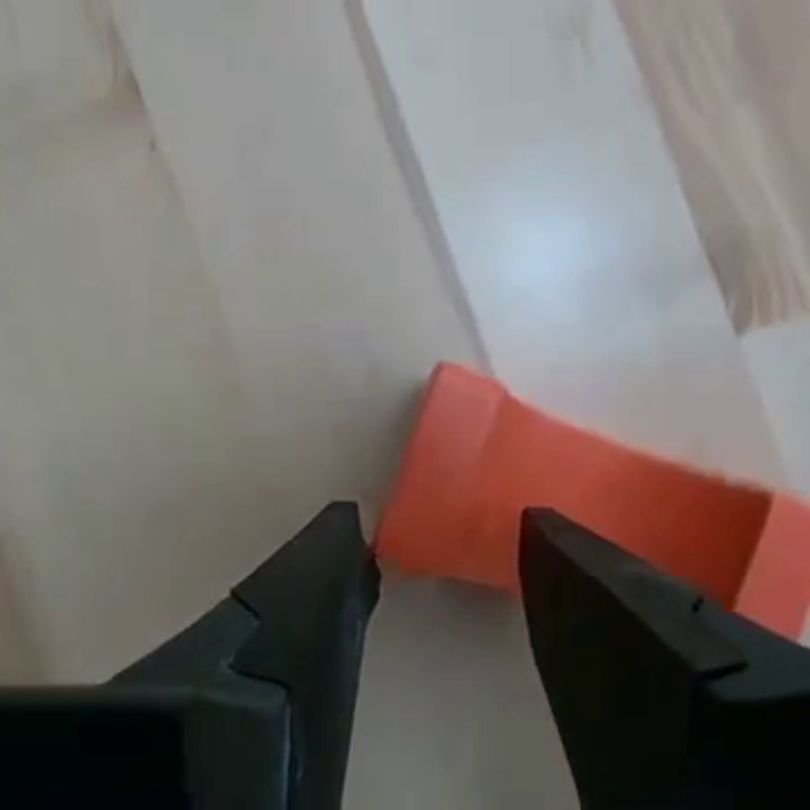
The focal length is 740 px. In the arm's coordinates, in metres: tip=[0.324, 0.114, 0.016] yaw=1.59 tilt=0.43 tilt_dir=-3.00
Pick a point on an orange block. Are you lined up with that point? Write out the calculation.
Orange block: at (421, 507)
Going straight down, the gripper lands at: (446, 534)
Gap right in the picture ≈ -0.004 m
Gap up in the picture ≈ 0.004 m
Picture right, in the arm's axes = (cos(yaw), sin(yaw)) = (cos(1.59), sin(1.59)) = (-0.019, 1.000)
Picture up, in the arm's axes = (-sin(yaw), cos(yaw)) = (-1.000, -0.019)
Move = gap right × picture right + gap up × picture up = -0.004 × (-0.019, 1.000) + 0.004 × (-1.000, -0.019) = (-0.004, -0.004) m
Target = tip + move = (0.324, 0.114) + (-0.004, -0.004) = (0.320, 0.110) m
Distance to move = √((-0.004)² + (-0.004)²) = 0.006 m
Lined up (within 0.02 m)? 0.006 < 0.02, so yes
